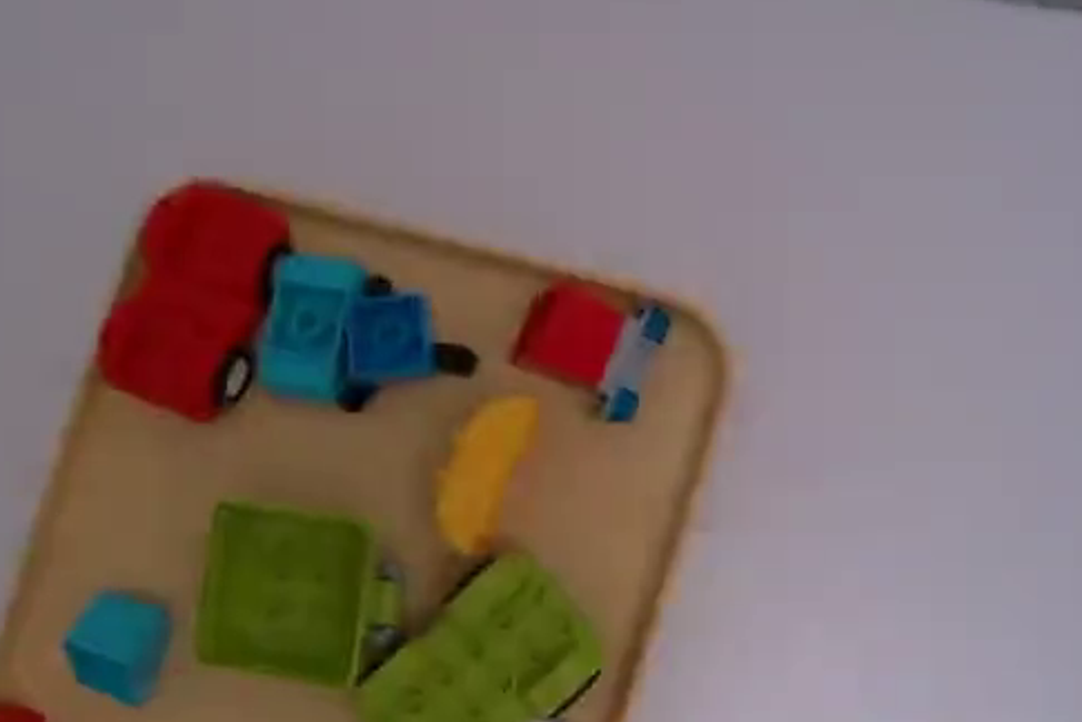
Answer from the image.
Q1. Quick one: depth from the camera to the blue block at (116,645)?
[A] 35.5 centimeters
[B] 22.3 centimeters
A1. [A]

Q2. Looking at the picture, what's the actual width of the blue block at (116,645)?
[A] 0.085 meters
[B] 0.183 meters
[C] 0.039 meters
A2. [C]

